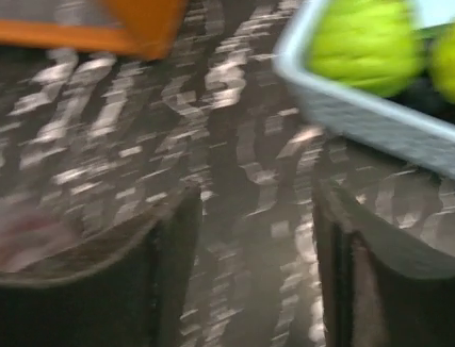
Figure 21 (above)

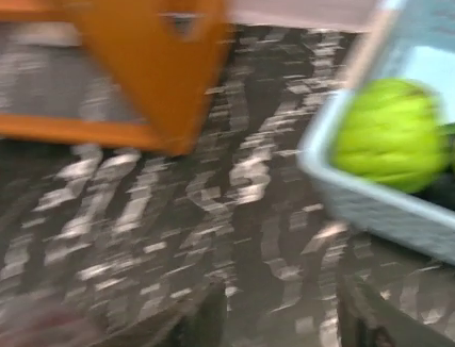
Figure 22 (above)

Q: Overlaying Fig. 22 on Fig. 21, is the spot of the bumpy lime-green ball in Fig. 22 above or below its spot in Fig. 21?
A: below
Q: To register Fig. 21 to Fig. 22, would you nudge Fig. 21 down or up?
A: down
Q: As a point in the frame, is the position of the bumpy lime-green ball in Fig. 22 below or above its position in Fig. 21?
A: below
